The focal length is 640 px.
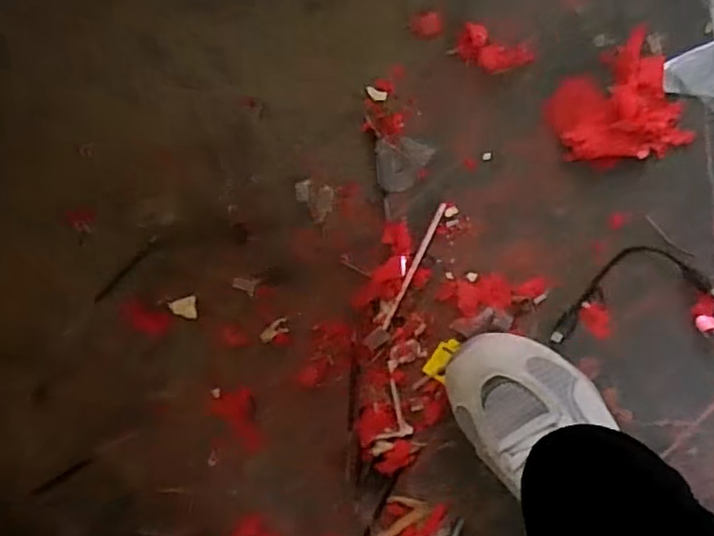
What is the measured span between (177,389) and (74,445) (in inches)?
7.94

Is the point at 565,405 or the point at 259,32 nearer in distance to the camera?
the point at 565,405

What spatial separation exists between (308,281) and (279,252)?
0.119 feet

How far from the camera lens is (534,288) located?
0.514 metres

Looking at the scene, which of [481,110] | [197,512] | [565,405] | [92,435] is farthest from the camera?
[92,435]

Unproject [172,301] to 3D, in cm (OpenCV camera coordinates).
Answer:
(-16.7, 3.0, 59.0)

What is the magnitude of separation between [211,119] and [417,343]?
0.270 m

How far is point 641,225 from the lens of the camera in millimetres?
497

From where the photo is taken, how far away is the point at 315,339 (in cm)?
56.0

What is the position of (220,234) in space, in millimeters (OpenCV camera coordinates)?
(-121, -29, 575)

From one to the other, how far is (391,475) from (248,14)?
0.423 m

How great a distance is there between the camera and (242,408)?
1.897 ft

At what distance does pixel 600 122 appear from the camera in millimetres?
484

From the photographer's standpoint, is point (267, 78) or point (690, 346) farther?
point (267, 78)

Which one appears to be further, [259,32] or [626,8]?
[259,32]

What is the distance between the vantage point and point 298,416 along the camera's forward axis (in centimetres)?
56.9

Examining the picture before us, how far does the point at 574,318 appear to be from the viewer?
1.672 ft

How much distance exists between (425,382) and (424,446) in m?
0.053

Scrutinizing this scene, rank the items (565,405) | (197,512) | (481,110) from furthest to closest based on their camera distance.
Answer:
(197,512) > (481,110) > (565,405)

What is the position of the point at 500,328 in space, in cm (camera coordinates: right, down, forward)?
(11.7, 4.9, 51.5)

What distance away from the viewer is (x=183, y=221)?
584 millimetres

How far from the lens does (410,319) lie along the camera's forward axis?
0.536 meters

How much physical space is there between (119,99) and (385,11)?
0.261 meters
